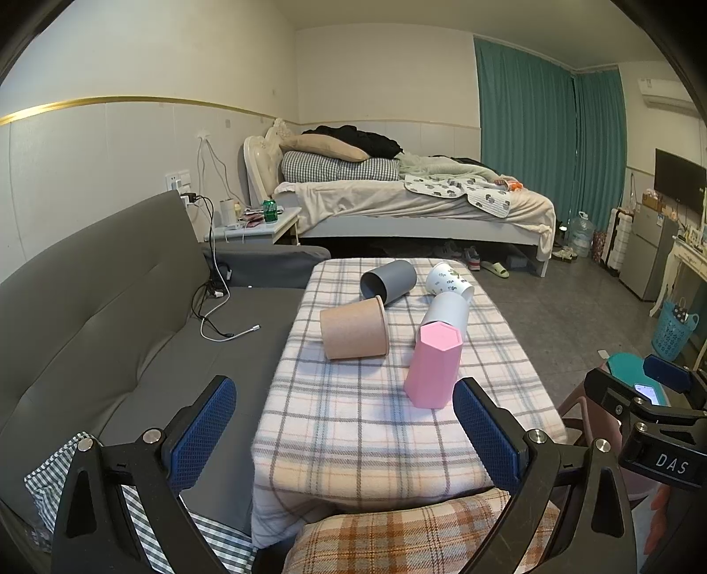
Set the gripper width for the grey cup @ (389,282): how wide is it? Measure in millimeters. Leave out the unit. 71
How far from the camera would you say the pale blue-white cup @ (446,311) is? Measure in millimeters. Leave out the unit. 372
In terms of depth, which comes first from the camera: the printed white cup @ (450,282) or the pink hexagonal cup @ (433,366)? pink hexagonal cup
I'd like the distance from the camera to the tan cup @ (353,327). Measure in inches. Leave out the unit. 14.1
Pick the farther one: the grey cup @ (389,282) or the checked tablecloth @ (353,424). grey cup
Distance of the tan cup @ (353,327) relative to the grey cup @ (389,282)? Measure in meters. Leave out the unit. 0.162
